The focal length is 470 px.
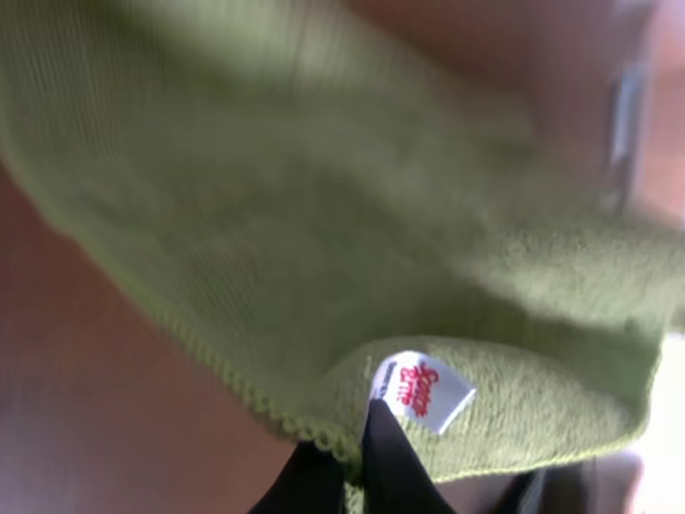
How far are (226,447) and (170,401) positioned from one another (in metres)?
0.046

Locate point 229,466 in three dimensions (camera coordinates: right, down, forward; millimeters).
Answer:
(-60, 110, 244)

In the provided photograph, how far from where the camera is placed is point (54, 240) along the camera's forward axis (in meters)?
0.168

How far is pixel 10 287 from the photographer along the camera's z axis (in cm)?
16.0

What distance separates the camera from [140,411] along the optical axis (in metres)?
0.202

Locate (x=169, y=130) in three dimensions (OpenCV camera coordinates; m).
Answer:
(-0.070, -0.051, 0.188)

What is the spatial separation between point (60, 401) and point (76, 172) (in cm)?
8.7

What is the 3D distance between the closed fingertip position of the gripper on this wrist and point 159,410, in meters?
0.145

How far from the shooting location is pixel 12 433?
0.165 m

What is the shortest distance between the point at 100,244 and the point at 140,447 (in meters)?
0.094

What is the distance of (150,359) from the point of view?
0.203 meters

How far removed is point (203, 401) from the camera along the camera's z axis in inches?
8.94

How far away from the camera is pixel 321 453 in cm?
6.9

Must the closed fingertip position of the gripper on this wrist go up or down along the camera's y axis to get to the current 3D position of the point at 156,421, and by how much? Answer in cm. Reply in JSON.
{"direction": "down", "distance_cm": 4.0}

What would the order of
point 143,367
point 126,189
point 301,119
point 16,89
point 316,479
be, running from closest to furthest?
point 316,479, point 16,89, point 126,189, point 143,367, point 301,119

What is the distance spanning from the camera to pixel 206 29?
192 millimetres

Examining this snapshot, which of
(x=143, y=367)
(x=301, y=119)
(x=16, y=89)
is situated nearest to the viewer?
(x=16, y=89)

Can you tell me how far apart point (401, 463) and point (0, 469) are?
0.168m

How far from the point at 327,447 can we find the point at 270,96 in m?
0.187

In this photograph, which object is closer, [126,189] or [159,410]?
[126,189]

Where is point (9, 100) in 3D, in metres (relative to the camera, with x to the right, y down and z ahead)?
(-0.109, -0.051, 0.152)

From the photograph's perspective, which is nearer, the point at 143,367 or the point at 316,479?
the point at 316,479

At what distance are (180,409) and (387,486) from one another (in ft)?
0.597

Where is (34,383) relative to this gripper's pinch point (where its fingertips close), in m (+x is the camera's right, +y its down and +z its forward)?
(-0.113, 0.012, 0.074)

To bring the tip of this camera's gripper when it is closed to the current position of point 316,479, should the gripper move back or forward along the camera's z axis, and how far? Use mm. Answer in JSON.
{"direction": "back", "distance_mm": 33}

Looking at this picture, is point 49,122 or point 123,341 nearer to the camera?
point 49,122

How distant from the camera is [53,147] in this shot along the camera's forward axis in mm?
163
